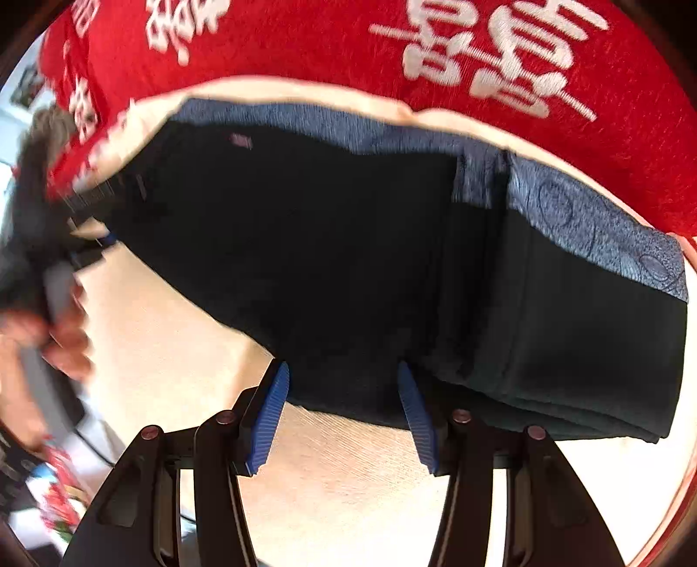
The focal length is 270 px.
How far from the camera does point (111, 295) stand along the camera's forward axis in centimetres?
22.0

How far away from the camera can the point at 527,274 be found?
12.6cm

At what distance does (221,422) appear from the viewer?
0.076 m

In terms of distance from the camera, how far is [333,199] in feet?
0.551

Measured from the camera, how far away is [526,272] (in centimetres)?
12.6

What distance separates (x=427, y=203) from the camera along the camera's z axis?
151mm
